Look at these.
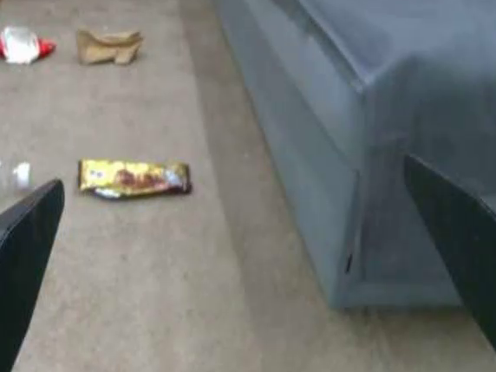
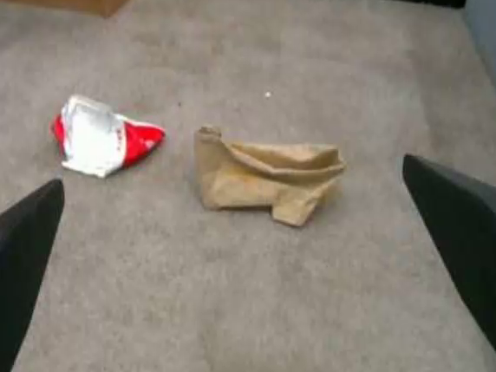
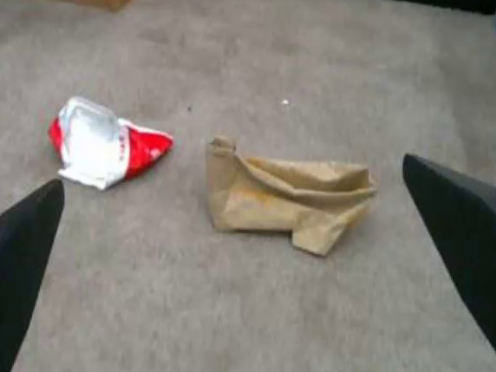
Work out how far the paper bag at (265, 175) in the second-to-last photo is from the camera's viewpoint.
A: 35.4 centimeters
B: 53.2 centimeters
B: 53.2 centimeters
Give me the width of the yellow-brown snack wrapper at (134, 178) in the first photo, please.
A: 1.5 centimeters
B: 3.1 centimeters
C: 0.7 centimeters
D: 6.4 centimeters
D: 6.4 centimeters
